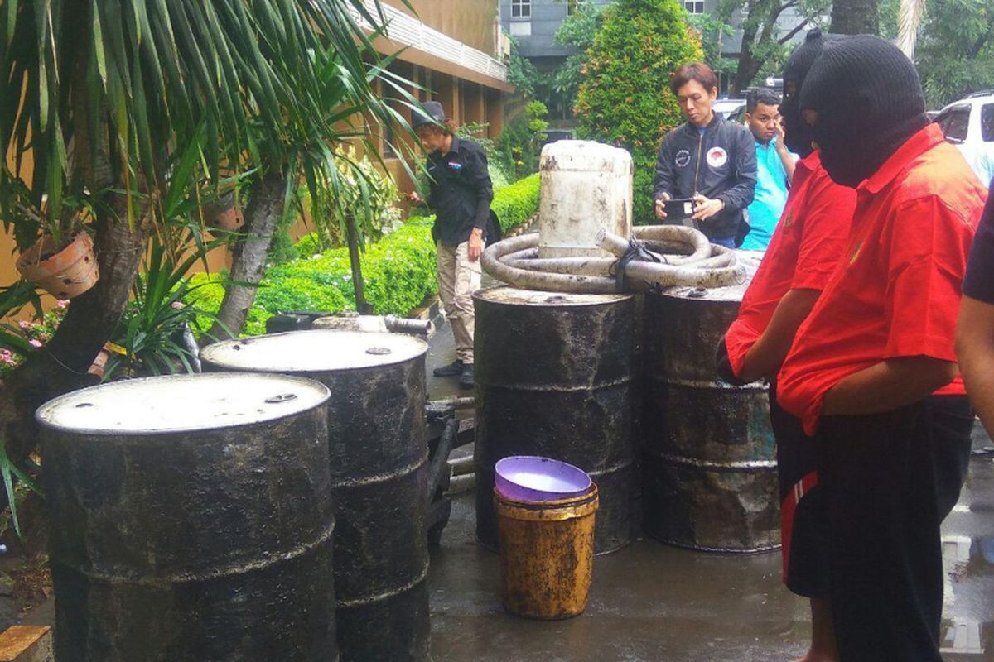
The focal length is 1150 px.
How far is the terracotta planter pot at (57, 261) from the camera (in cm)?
350.6
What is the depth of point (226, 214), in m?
4.598
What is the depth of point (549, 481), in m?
4.637
